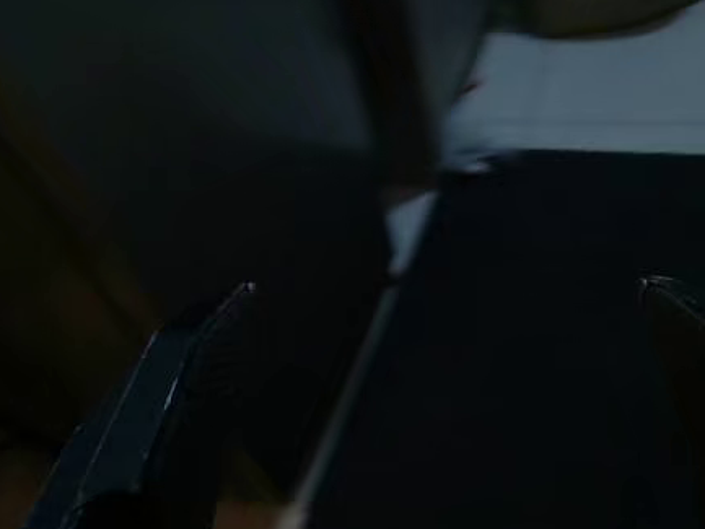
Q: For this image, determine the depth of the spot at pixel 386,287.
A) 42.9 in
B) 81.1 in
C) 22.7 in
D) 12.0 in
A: A)
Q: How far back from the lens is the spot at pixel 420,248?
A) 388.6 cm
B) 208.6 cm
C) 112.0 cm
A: C)
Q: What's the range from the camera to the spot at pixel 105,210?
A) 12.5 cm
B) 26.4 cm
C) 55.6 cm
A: C)
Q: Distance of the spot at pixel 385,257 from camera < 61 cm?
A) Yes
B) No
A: B)
